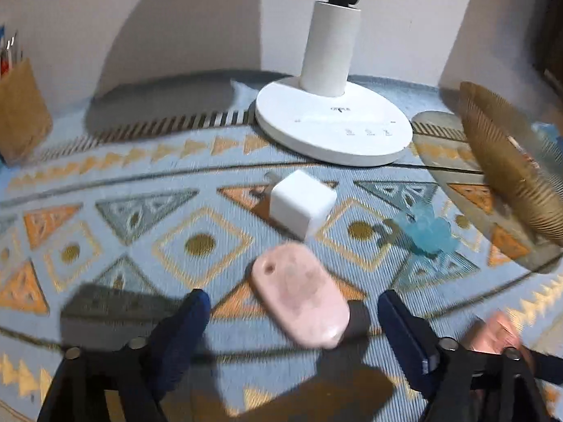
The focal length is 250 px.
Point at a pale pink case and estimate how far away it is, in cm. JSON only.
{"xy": [295, 286], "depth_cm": 11.9}
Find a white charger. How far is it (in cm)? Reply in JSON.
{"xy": [302, 202], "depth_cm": 13.2}
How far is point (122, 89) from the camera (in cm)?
24.1
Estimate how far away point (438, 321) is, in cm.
12.4
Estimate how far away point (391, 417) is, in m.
0.091
